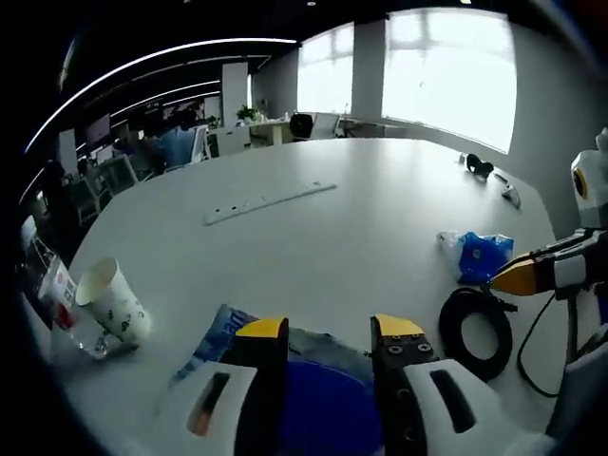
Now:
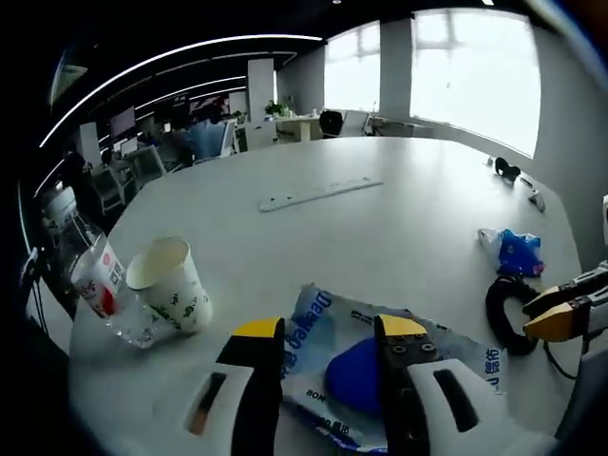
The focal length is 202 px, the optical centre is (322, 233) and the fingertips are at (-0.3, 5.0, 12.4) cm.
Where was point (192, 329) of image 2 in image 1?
[133, 342]
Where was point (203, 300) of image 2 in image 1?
[139, 316]
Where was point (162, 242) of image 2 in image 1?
[101, 263]
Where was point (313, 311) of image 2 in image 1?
[228, 331]
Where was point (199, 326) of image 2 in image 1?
[138, 339]
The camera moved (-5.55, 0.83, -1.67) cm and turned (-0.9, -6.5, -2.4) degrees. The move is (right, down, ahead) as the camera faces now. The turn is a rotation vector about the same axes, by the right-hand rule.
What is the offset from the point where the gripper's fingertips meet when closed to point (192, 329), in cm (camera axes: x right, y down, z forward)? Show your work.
Match in image 1: (133, 342)
Lens distortion: too large to triangulate
Estimated depth: about 15.0 cm
Right of the camera: about -12.8 cm
Down from the camera: about 9.3 cm
Offset = (right, down, depth) - fingertips = (-12.8, 9.3, 15.0) - (-0.3, 5.0, 12.4) = (-12.5, 4.3, 2.6) cm
If I closed now, would that point be between the fingertips? no
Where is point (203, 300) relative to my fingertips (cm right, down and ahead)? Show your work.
Match in image 1: (139, 316)
Lens distortion: too large to triangulate
Estimated depth: about 16.2 cm
Right of the camera: about -11.5 cm
Down from the camera: about 6.5 cm
Offset = (right, down, depth) - fingertips = (-11.5, 6.5, 16.2) - (-0.3, 5.0, 12.4) = (-11.2, 1.5, 3.8) cm
If I closed now, would that point be between the fingertips? no
